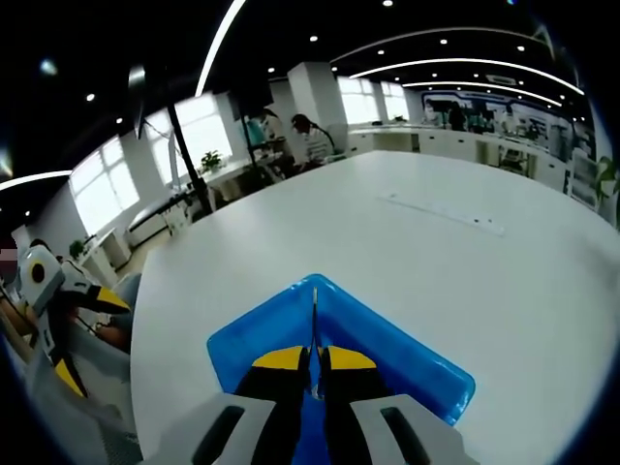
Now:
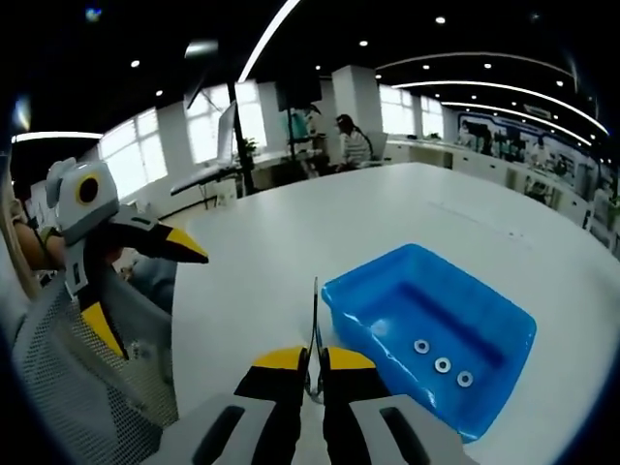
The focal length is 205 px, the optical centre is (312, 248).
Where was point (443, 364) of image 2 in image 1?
hidden
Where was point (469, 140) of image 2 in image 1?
[435, 118]
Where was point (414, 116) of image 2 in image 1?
[376, 103]
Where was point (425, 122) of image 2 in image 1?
[389, 106]
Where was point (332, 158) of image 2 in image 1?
[296, 158]
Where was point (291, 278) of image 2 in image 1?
[217, 313]
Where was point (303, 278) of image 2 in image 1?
[227, 312]
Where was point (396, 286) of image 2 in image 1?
[309, 317]
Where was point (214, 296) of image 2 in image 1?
[160, 336]
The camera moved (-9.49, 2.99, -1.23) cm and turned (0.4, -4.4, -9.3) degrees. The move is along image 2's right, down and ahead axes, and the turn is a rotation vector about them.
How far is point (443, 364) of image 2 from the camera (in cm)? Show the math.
Same point in image 1: hidden, so can't triangulate
Depth ≈ 12.9 cm
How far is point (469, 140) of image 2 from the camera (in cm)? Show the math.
Same point in image 1: (435, 118)
Lens distortion: too large to triangulate
Depth ≈ 362.0 cm
